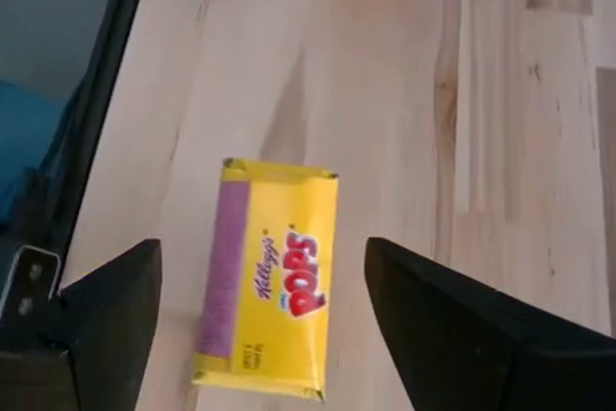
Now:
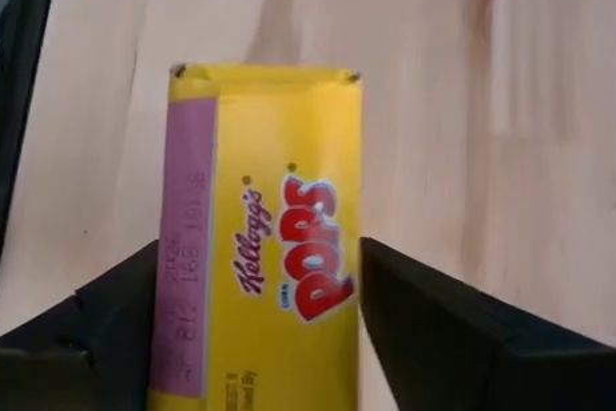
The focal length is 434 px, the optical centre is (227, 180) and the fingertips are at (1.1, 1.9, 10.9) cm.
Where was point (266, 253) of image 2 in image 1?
[273, 275]
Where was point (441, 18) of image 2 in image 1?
[417, 119]
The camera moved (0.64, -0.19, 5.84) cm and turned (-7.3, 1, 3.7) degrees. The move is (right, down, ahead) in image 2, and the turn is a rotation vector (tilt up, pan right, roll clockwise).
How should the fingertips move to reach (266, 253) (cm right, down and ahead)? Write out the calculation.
Match in image 1: (273, 275)
Lens distortion: small
Without the rotation = (273, 275) rotated by (7.3, -1, -3.7) degrees = (269, 215)
Shift in y = 215 − 253 = -38 px
Pixels from centre = 215 − 180 = 35 px
Depth = (focal length × move down − pixels from centre × move ahead) / shift = (434 × (-0.19) − 35 × 5.84) / (-38) = (-82.46 − 204.4) / (-38) = -286.86 / (-38) = 7.5 cm
Right of the camera = (x − centre x) × depth / focal length = (266 − 227) × 7.5 / 434 = 0.7 cm
Down from the camera = (y − centre y) × depth / focal length = (253 − 180) × 7.5 / 434 = 1.3 cm
Offset = (right, down, depth) − fingertips = (0.7, 1.3, 7.5) − (1.1, 1.9, 10.9) = (-0.4, -0.6, -3.4) cm
If I closed now, would that point be between the fingertips? maybe
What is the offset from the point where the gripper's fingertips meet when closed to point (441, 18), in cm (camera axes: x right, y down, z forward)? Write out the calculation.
Match in image 1: (417, 119)
Lens distortion: small
Without the rotation = (417, 119) rotated by (7.3, -1, -3.7) degrees = (407, 50)
Shift in x = 407 − 441 = -34 px
Pixels from centre = 407 − 227 = 180 px
Depth = (focal length × move right − pixels from centre × move ahead) / shift = (434 × 0.64 − 180 × 5.84) / (-34) = (277.76 − 1051.2) / (-34) = -773.44 / (-34) = 22.7 cm
Right of the camera ≈ 11.3 cm
Down from the camera ≈ -8.6 cm
Offset = (right, down, depth) − fingertips = (11.3, -8.6, 22.7) − (1.1, 1.9, 10.9) = (10.2, -10.5, 11.8) cm
If I closed now, would that point be between the fingertips? no
